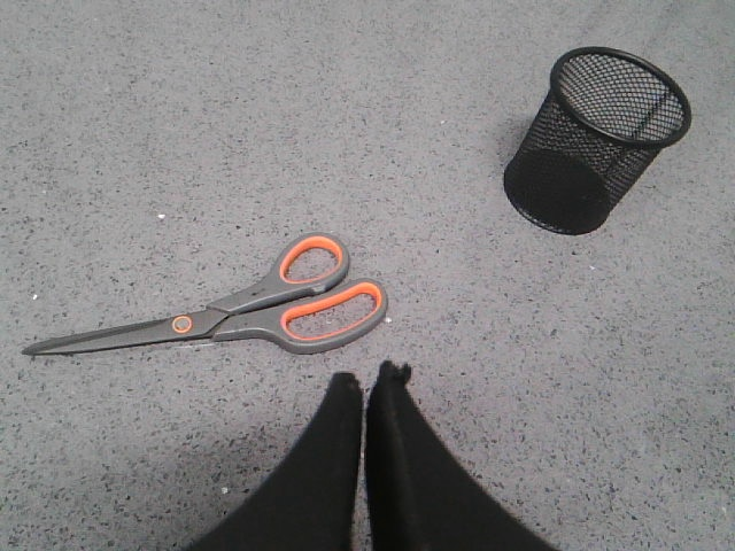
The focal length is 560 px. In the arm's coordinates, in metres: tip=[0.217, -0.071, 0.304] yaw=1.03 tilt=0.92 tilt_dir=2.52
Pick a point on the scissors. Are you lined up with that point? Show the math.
Scissors: at (261, 310)
Spot straight below the gripper: (307, 529)
Error right in the picture ≈ -0.036 m
Error up in the picture ≈ 0.112 m
Picture right, in the arm's axes = (cos(yaw), sin(yaw)) = (cos(1.03), sin(1.03)) = (0.515, 0.857)
Picture up, in the arm's axes = (-sin(yaw), cos(yaw)) = (-0.857, 0.515)
Move = error right * picture right + error up * picture up = -0.036 * (0.515, 0.857) + 0.112 * (-0.857, 0.515) = (-0.115, 0.027) m
Goal = tip + move = (0.217, -0.071) + (-0.115, 0.027) = (0.102, -0.044) m
Distance to move = sqrt((-0.115)^2 + 0.027^2) = 0.118 m
Lined up (within 0.02 m)? 0.118 >= 0.02, so no
